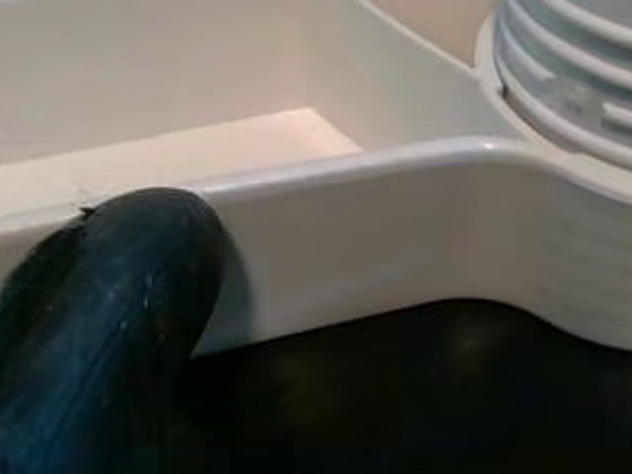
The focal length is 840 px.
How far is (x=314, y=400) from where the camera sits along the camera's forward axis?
112 millimetres

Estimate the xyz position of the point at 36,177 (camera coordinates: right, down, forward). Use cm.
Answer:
(-4.4, -1.0, 13.8)

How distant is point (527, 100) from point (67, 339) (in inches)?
2.32

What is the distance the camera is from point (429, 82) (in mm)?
115

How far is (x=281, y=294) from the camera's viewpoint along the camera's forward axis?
110 millimetres

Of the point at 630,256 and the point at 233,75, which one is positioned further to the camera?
the point at 233,75

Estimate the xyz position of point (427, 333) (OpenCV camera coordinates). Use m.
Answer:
(0.015, 0.013, 0.116)

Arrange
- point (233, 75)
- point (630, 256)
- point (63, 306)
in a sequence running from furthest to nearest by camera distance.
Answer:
point (233, 75) → point (630, 256) → point (63, 306)

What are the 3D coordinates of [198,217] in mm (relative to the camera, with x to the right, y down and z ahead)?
(-12, -2, 91)

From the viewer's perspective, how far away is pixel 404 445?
10.8 centimetres

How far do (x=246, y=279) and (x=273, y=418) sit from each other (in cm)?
1.9

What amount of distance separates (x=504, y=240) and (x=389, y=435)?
2.9 cm

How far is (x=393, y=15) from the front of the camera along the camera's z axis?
0.13m

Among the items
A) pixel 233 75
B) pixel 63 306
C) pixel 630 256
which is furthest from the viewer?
pixel 233 75

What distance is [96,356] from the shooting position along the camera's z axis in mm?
70

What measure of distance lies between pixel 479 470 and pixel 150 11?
83mm

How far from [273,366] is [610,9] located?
63mm

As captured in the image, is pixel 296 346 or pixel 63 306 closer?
pixel 63 306

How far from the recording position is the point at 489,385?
111 mm

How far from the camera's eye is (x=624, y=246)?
0.10m

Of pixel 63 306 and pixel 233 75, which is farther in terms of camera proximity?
pixel 233 75

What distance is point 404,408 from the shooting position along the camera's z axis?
11.0 cm

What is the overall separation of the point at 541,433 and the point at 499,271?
0.069 feet
